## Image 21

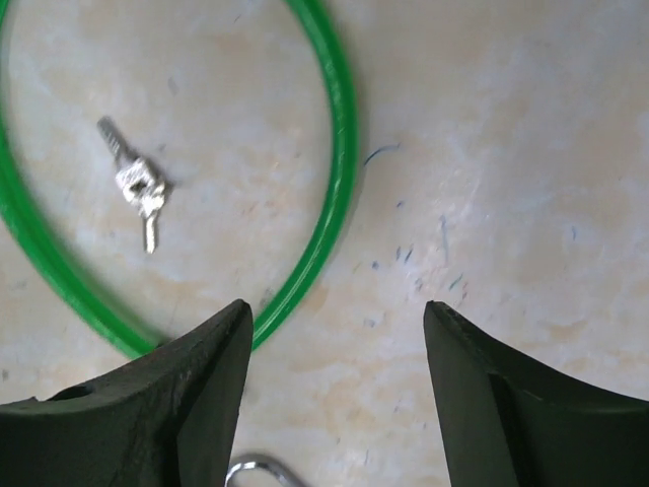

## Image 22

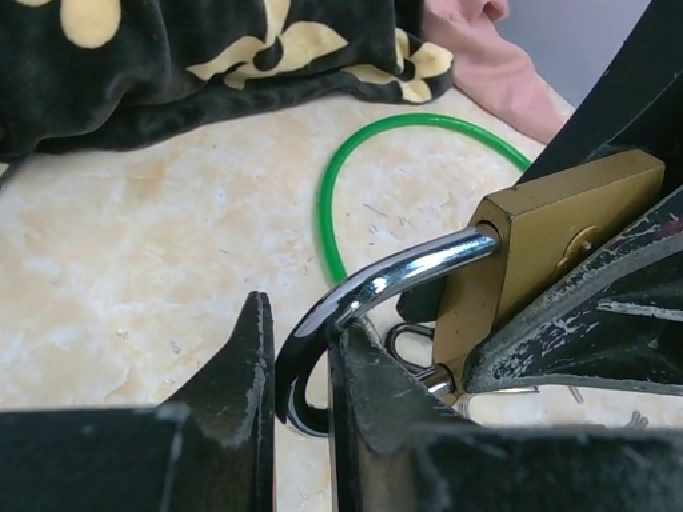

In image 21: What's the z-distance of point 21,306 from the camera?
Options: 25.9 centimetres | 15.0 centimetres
25.9 centimetres
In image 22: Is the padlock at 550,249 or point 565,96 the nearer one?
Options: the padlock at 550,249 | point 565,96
the padlock at 550,249
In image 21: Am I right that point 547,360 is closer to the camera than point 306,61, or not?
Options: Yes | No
No
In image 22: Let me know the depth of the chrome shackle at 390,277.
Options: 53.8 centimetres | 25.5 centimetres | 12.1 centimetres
12.1 centimetres
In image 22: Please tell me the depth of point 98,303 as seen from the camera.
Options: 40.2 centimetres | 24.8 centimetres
40.2 centimetres
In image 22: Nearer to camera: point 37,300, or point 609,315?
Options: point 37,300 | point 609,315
point 609,315
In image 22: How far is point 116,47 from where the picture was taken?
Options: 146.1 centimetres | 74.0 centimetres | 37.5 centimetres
37.5 centimetres
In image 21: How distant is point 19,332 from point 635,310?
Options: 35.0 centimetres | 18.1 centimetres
35.0 centimetres
